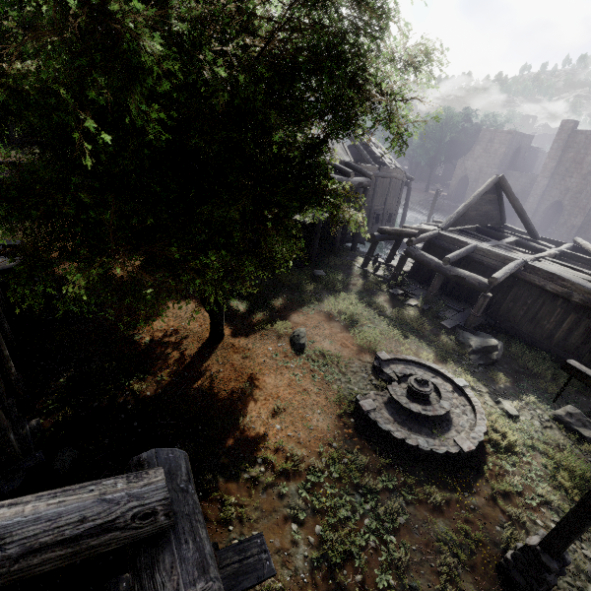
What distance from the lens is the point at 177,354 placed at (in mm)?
10596

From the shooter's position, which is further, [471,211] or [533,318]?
[471,211]

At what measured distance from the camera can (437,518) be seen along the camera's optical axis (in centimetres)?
732

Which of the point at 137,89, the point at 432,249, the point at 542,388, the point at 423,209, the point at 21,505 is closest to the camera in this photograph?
the point at 21,505

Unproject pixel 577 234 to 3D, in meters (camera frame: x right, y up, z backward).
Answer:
(31.86, 6.82, -35.20)

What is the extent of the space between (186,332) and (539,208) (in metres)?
44.3

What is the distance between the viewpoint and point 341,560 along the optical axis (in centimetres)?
631

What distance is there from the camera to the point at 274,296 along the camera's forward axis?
49.3ft

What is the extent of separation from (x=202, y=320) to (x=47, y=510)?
1089 cm

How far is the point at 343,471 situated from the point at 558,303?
12.5 m

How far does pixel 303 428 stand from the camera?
8.83 meters

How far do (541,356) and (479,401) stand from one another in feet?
18.1

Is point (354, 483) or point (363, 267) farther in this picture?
point (363, 267)

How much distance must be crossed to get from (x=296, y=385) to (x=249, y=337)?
113 inches

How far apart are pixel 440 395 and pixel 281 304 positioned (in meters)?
7.40

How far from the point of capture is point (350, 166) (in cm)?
2134

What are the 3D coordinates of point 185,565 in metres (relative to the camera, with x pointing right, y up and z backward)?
(-0.72, -1.78, -2.08)

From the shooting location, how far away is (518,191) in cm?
4025

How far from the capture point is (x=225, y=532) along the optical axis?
253 inches

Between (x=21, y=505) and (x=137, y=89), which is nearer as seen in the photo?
(x=21, y=505)

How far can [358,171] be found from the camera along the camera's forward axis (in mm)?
21048

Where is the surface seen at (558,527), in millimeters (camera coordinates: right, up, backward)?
(4759, -4209, -5654)

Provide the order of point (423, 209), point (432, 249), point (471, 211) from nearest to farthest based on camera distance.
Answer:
1. point (432, 249)
2. point (471, 211)
3. point (423, 209)
